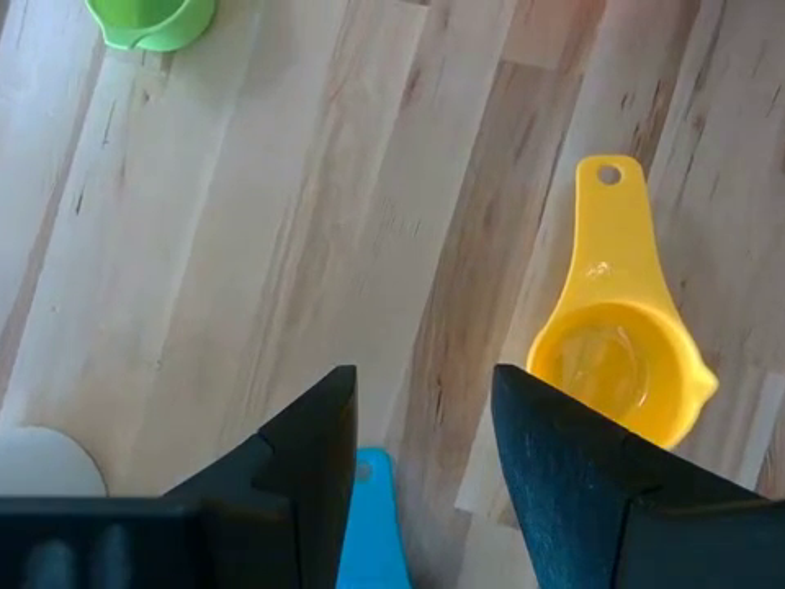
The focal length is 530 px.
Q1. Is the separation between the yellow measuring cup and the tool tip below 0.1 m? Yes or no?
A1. no

